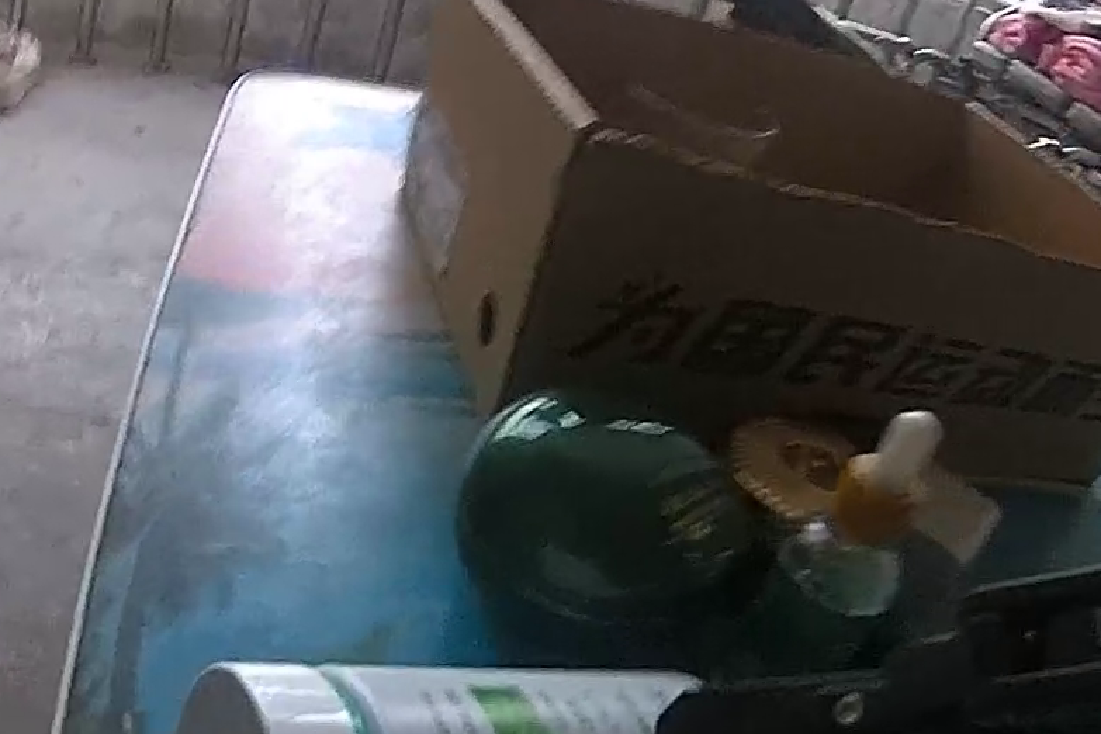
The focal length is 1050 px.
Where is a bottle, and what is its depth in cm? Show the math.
Pixel: (833, 581)
Endpoints: (806, 525), (900, 566)
Apparent size = sqrt((900 - 806)^2 + (566 - 525)^2) = 103 px
Physical size ≈ 2.8 cm
Distance from the camera = focal length * physical size / apparent size = 1050 * 2.8 / 103 = 28.5 cm
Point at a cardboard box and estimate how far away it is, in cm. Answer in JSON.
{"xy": [707, 225], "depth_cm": 31.8}
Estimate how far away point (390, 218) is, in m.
0.475
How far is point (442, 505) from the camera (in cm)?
33.0
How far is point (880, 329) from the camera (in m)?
0.368
